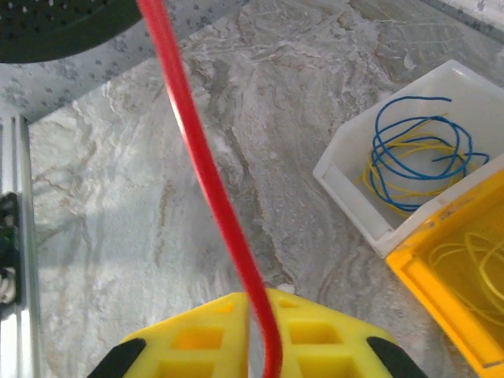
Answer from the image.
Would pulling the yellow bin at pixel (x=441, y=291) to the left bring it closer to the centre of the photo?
yes

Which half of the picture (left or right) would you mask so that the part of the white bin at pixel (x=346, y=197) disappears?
right

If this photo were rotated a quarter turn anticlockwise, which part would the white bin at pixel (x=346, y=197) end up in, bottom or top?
top

